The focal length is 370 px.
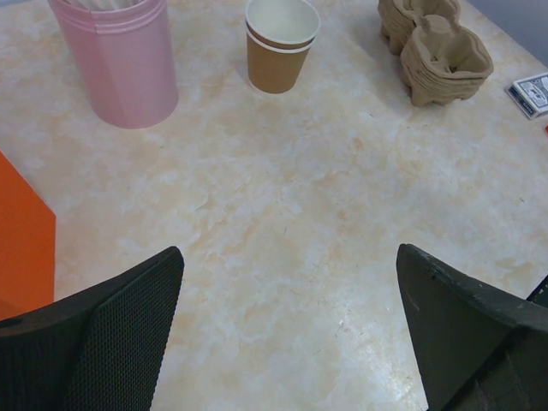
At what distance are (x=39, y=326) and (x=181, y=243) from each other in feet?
1.087

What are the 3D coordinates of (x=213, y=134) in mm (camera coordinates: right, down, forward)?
(-75, -88, 466)

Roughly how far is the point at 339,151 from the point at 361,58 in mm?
188

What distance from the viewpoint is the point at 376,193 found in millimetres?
461

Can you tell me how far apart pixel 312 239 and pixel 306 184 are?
72 mm

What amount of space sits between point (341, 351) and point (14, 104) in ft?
1.525

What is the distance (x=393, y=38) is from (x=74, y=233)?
50.8 cm

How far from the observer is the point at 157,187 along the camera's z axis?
0.422 metres

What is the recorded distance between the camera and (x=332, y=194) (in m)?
0.451

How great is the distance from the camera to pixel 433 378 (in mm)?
109

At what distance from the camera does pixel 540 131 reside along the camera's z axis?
557 millimetres

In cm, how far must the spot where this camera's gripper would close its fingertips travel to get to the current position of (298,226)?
27.7

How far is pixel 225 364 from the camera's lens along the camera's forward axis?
0.351 meters

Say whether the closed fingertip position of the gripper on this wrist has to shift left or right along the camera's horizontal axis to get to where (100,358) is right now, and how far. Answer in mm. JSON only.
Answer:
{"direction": "left", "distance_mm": 46}

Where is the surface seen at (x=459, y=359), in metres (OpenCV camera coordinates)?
(0.048, 0.040, 0.093)

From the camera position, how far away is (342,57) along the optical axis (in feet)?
1.851

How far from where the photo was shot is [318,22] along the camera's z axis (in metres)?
0.428

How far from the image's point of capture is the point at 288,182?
0.450m

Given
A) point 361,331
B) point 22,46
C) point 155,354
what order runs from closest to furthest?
point 155,354 → point 361,331 → point 22,46

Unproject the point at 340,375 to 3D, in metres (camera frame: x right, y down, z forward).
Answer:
(0.065, 0.167, 0.360)

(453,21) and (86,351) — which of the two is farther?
(453,21)

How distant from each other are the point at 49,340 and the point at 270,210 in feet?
1.194

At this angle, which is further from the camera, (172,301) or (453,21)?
(453,21)

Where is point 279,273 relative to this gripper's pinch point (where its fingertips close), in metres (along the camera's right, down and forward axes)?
(0.000, 0.054, 0.249)

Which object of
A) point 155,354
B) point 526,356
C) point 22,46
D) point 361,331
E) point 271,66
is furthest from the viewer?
point 22,46

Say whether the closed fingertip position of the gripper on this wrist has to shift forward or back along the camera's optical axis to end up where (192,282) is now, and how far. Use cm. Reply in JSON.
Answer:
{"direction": "forward", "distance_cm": 23.2}

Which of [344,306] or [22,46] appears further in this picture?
[22,46]
